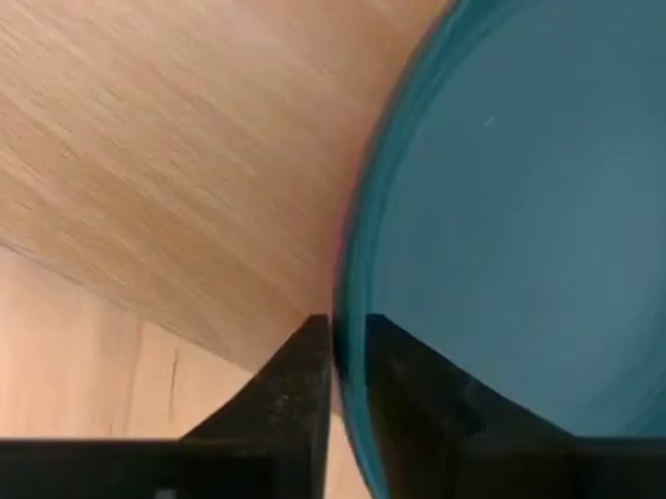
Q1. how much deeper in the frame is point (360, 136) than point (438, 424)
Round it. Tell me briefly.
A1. Point (360, 136) sits 8 centimetres further back.

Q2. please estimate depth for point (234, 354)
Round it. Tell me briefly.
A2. Estimated at 15 centimetres.

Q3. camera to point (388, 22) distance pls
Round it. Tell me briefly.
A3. Close to 14 centimetres.

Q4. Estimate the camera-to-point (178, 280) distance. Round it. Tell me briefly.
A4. It's about 14 centimetres away.

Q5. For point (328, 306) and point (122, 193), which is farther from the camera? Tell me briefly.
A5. Point (328, 306) lies farther out.

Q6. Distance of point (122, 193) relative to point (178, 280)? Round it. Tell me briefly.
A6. 3 centimetres

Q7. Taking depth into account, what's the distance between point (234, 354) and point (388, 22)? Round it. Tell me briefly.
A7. Roughly 11 centimetres.

